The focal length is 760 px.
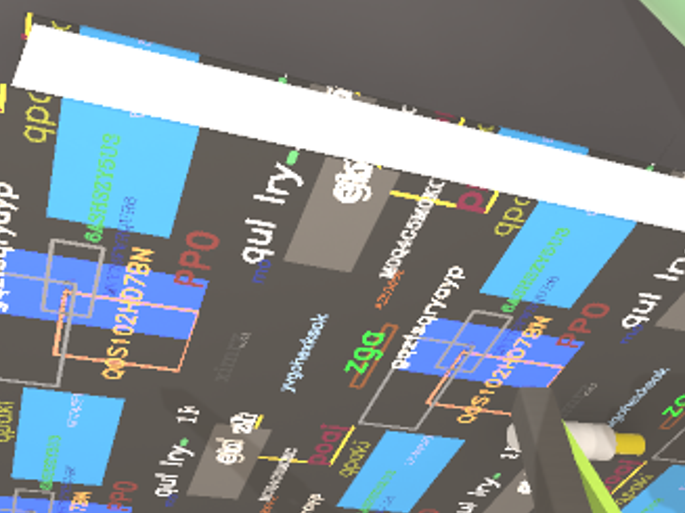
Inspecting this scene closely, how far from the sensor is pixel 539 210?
156mm

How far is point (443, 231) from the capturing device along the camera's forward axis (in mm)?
157

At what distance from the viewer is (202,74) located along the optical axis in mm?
150

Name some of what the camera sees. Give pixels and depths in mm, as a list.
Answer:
- plug (595, 440): 205 mm
- book (388, 325): 174 mm

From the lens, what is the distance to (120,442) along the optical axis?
0.628ft

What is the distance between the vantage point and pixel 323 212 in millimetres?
149

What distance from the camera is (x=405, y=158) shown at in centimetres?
15.3

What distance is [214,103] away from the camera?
0.470 feet

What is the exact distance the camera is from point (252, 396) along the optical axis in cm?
18.6
